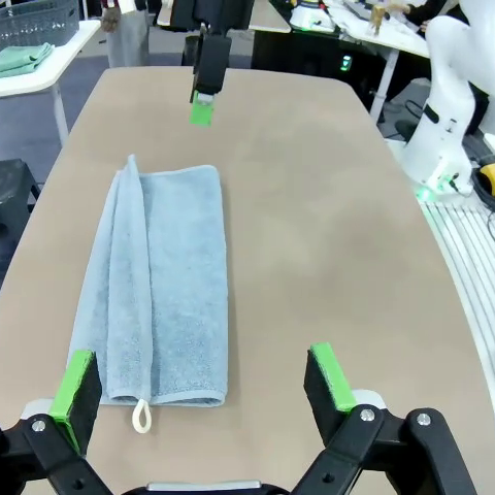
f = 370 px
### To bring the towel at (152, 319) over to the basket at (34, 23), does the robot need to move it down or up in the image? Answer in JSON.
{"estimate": "up"}

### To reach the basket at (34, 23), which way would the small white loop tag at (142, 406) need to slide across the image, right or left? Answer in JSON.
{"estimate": "left"}

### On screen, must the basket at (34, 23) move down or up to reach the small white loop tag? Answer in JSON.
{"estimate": "down"}

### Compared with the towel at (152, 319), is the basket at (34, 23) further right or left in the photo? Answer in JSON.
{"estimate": "left"}

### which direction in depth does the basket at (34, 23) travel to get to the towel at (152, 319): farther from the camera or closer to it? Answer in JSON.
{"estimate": "closer"}

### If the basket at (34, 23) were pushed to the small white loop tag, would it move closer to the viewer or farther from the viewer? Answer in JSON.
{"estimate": "closer"}

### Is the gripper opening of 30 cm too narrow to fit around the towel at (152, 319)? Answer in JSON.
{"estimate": false}

